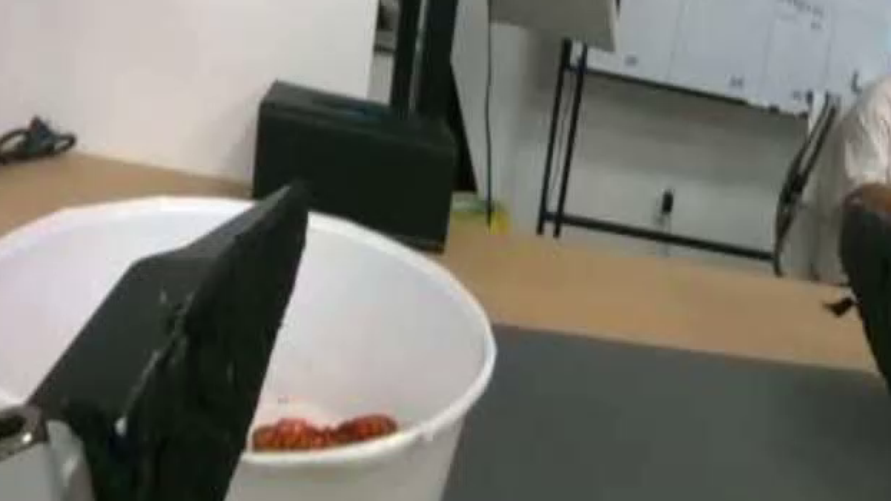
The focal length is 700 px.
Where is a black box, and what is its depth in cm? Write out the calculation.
Pixel: (377, 168)
Opposite edges: (256, 133), (451, 191)
Size in the image = √((451 − 256)² + (191 − 133)²) = 203 px
Real size ≈ 20.0 cm
Depth = focal length × real size / size in the image = 700 × 20.0 / 203 = 69.0 cm
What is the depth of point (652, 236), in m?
3.246
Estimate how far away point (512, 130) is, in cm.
316.3
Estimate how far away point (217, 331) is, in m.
0.097
